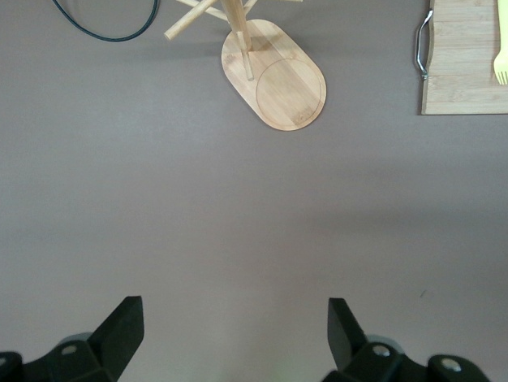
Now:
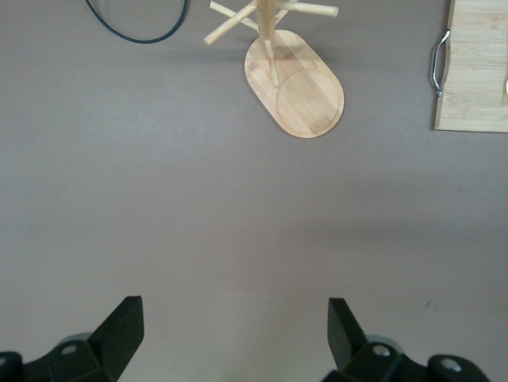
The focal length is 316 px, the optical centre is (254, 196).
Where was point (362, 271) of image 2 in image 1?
[354, 264]
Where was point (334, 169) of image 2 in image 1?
[320, 161]
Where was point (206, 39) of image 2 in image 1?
[166, 33]
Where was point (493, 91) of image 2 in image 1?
[481, 71]
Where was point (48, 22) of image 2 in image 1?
[16, 24]
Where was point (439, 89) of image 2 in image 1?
[424, 72]
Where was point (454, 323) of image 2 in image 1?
[451, 311]
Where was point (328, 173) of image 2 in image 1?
[314, 165]
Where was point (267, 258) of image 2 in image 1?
[257, 255]
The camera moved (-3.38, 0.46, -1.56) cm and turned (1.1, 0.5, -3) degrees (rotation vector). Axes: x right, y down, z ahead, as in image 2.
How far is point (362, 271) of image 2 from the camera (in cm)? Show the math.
Match in image 1: (354, 264)
Lens distortion: small
Corrected for the turn = (354, 264) rotated by (-1.1, -0.5, 3) degrees = (348, 275)
Disparity in x = 348 - 362 = -14 px
Pixels from centre = 348 - 254 = 94 px
Depth = (focal length * move right - pixels from centre * move ahead) / disparity = (316 * (-3.38) - 94 * (-1.56)) / (-14) = (-1068.08 - (-146.64)) / (-14) = -921.44 / (-14) = 65.8 cm
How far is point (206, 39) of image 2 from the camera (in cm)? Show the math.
Match in image 1: (166, 33)
Lens distortion: small
Corrected for the turn = (166, 33) rotated by (-1.1, -0.5, 3) degrees = (172, 36)
Disparity in x = 172 - 206 = -34 px
Pixels from centre = 172 - 254 = -82 px
Depth = (focal length * move right - pixels from centre * move ahead) / disparity = (316 * (-3.38) - (-82) * (-1.56)) / (-34) = (-1068.08 - 127.92) / (-34) = -1196 / (-34) = 35.2 cm
